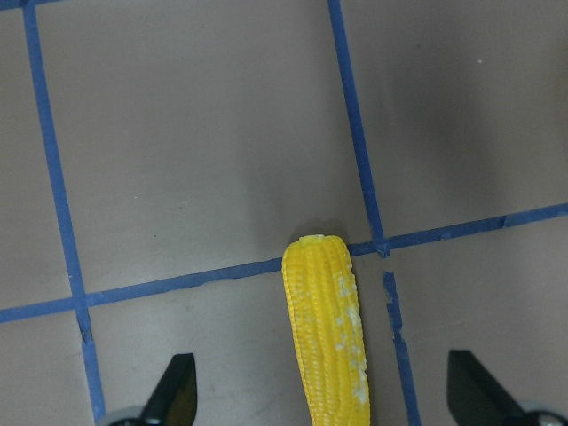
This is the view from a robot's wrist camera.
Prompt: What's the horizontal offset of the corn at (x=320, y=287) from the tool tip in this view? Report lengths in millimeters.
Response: right: 11

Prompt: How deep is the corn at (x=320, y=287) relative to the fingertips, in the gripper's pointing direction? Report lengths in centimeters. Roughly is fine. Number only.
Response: 12

